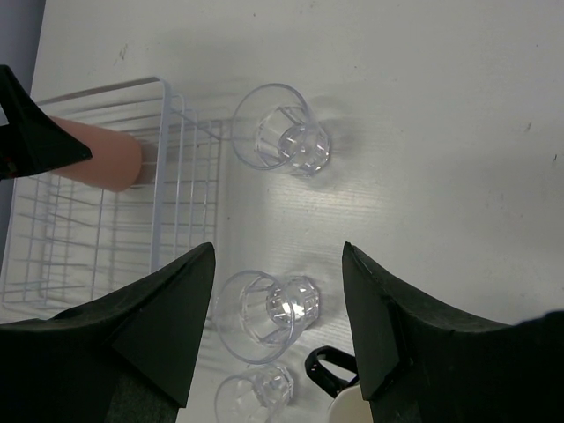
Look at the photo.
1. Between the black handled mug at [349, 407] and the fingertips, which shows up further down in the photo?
the black handled mug at [349, 407]
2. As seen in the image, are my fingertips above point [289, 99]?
no
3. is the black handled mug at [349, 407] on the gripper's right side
yes
